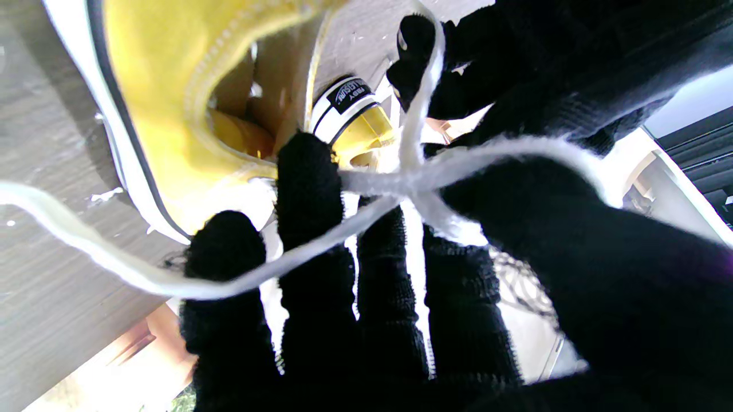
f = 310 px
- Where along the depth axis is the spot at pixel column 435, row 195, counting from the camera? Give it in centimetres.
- The spot at pixel column 435, row 195 sits about 9.3 cm away.
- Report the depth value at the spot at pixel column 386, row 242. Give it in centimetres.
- Depth: 12.4 cm.
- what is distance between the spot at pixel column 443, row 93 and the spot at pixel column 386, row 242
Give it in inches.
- Close to 2.5 in.
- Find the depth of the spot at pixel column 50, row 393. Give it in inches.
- It's 13.7 in away.
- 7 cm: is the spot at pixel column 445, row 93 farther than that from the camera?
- Yes
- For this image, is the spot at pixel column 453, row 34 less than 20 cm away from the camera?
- Yes
